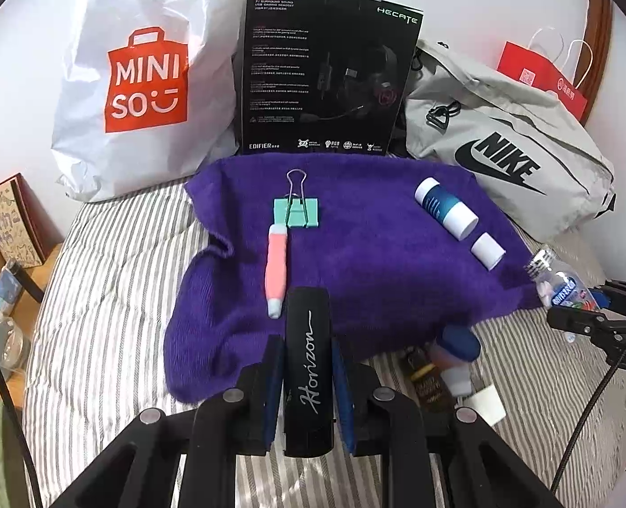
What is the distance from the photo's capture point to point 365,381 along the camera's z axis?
85mm

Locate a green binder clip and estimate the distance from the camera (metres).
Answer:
(296, 213), 0.256 metres

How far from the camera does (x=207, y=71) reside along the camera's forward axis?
20.8cm

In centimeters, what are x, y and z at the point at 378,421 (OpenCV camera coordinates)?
(2.0, 4.9, 6.9)

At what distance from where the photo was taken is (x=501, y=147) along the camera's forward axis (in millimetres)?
289

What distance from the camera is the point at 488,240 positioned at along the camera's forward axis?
25.3 cm

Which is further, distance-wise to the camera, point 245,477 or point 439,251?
point 439,251

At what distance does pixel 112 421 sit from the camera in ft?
0.417

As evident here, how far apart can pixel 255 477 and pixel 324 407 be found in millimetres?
88

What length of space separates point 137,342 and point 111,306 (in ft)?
0.156

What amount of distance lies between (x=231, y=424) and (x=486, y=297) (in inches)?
8.21

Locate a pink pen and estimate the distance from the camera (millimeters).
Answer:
[276,271], 211 millimeters

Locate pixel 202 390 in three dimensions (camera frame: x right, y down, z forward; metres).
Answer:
(-0.070, 0.085, 0.146)

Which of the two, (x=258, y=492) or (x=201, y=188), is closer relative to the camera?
(x=258, y=492)

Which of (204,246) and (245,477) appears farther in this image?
(204,246)

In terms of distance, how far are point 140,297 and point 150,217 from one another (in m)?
0.102

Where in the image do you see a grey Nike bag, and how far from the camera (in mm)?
[512,159], 286 mm

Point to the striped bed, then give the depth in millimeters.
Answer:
(101, 284), 198 millimeters

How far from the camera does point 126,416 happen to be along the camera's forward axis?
0.133m

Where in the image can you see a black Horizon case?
[309,364]

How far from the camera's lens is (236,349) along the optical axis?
146 millimetres

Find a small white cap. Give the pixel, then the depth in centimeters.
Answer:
[487, 251], 25.2 centimeters

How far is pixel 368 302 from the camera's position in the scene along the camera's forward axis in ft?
0.703
